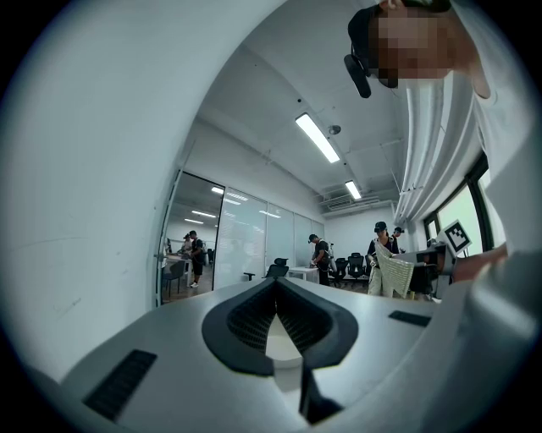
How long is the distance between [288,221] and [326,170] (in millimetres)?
1892

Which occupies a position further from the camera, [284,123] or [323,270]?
[323,270]

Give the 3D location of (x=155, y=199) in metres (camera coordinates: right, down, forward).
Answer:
(-0.954, -0.130, 0.824)

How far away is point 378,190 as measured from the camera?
12.842 feet

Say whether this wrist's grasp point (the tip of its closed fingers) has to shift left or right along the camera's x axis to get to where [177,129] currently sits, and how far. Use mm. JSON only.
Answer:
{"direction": "left", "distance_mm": 682}

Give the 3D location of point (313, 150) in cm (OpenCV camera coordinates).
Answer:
(99.6, -155.0, 281.1)

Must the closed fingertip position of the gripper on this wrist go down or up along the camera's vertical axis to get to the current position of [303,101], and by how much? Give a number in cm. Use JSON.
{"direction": "up", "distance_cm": 195.7}

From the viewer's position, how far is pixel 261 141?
263.8cm

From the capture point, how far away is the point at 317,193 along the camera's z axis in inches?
200.66

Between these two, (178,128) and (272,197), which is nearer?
(178,128)

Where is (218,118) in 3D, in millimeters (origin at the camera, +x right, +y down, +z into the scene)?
(-1027, -1828, 1974)

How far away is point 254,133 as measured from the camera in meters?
2.426

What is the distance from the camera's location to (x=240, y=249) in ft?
8.016

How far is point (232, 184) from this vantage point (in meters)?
2.531

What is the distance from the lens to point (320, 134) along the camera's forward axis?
1.663m

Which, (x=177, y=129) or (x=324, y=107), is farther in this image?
(x=324, y=107)

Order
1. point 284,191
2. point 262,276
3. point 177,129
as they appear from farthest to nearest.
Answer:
point 284,191 > point 262,276 > point 177,129

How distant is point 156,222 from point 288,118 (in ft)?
8.664

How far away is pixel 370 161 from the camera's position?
2.681 meters

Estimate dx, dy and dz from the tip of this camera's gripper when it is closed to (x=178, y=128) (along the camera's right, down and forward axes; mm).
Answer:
(-681, -678, 576)

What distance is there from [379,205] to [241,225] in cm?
483.9

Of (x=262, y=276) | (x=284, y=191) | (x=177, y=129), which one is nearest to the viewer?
(x=177, y=129)

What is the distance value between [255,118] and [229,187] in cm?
143.8

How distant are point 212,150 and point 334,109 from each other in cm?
238.6

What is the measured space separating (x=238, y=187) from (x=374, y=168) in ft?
12.028

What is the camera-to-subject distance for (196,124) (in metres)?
2.060

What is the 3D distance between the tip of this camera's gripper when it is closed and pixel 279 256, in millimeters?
3198
